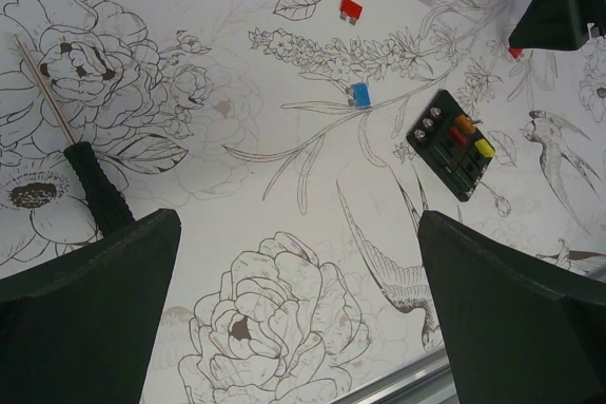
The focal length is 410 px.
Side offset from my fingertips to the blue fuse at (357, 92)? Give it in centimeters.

Right 5.2 cm

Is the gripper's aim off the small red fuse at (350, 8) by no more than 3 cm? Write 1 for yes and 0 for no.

0

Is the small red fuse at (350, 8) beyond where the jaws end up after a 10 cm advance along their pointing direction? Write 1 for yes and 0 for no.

1

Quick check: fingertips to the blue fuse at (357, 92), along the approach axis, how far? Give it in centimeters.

18.8 cm

